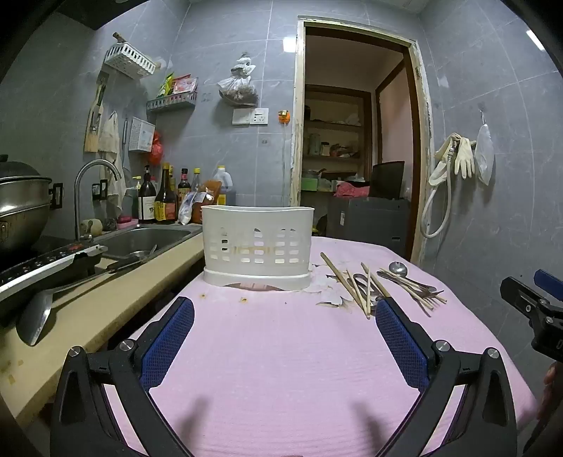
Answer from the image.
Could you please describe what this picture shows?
It shows a kitchen with grey tiled walls, a counter with a sink on the left, and a pink-topped table holding a white slotted basket and several utensils, with black gripper arms in the foreground.
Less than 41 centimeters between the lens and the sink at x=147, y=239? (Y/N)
N
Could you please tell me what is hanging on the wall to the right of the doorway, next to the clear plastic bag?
A pair of pale gloves
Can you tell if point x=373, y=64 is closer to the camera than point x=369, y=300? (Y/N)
N
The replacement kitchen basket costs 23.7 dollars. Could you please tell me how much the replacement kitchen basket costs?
The replacement kitchen basket costs 23.7 dollars.
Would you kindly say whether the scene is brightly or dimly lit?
Brightly lit
